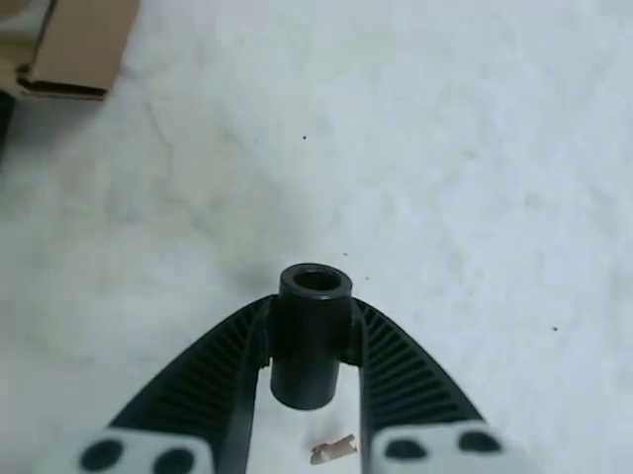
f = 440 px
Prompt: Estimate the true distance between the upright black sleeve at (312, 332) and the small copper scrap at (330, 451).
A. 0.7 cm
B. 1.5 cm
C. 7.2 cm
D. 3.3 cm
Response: C

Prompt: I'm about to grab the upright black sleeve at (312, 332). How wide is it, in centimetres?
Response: 2.2 cm.

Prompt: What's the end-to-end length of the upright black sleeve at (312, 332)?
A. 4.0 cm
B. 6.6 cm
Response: A

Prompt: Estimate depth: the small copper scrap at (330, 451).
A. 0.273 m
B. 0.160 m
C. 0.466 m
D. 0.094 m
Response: B

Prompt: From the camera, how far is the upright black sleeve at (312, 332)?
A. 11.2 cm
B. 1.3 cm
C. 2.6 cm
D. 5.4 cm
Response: A

